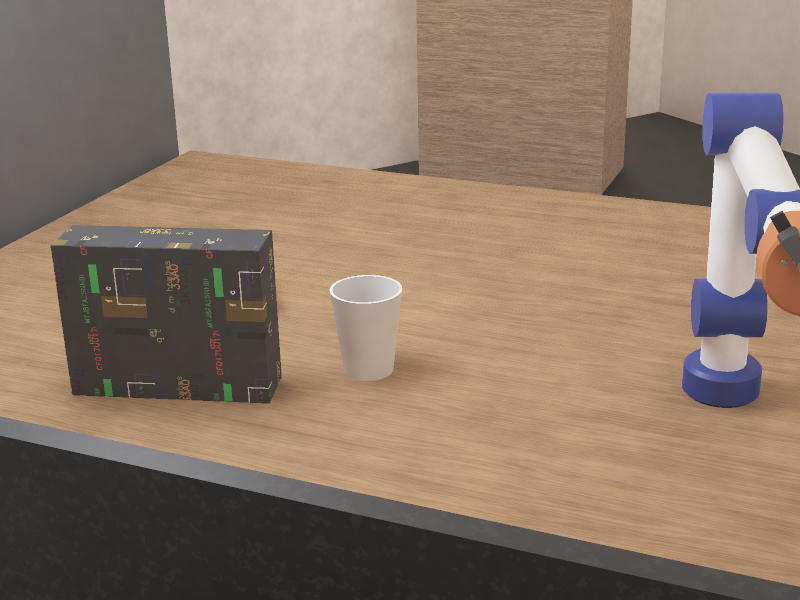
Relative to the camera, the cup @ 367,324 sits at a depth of 1.28 meters.
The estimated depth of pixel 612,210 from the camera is 1.80 meters.
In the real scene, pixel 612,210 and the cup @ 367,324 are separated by 0.64 meters, point to point.
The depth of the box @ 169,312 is 1.24 meters.
